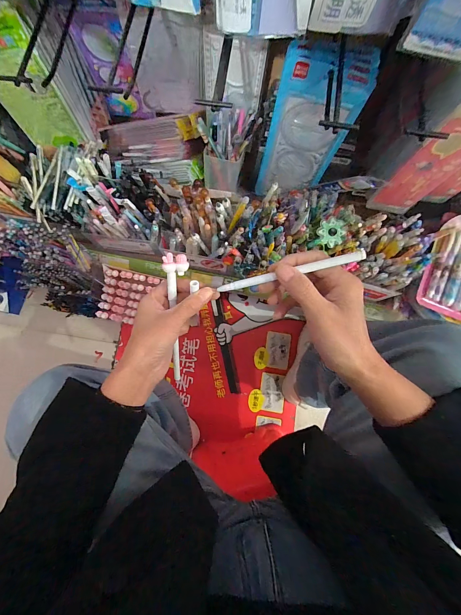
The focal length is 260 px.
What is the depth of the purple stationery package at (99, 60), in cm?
50.5
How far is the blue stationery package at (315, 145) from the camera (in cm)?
43.9
